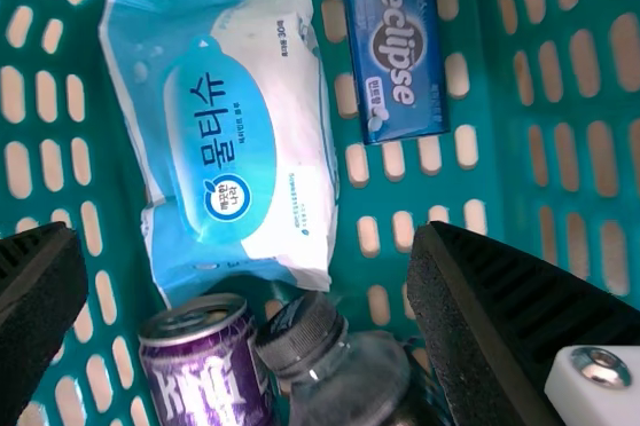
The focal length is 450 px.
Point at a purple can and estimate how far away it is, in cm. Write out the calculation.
Position in the image: (212, 392)
Edges: (156, 410), (269, 379)
Size in pixels = sqrt((269 - 156)^2 + (410 - 379)^2) = 117 px
Physical size ≈ 5.2 cm
Distance = focal length * physical size / size in pixels = 450 * 5.2 / 117 = 20.0 cm
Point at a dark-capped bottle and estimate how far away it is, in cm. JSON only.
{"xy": [353, 392], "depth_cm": 18.2}
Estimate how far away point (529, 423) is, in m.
0.061
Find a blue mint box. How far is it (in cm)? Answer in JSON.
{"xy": [396, 53], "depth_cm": 19.5}
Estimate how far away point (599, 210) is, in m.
0.158
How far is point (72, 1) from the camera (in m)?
0.196
